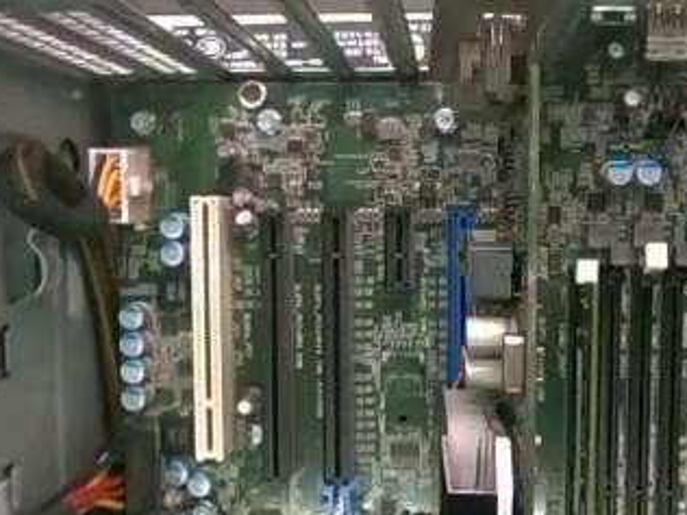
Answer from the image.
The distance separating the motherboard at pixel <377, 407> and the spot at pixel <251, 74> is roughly 11.7 cm.
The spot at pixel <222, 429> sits 27.9 cm from the camera.
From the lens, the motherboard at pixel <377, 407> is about 28.7 cm away.
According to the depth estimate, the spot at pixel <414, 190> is 28.3 cm from the camera.
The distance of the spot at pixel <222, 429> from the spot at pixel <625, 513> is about 13.6 cm.
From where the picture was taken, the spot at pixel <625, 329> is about 27.4 cm away.
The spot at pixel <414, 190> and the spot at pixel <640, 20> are 8.9 cm apart.
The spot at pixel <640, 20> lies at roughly 25.9 cm from the camera.
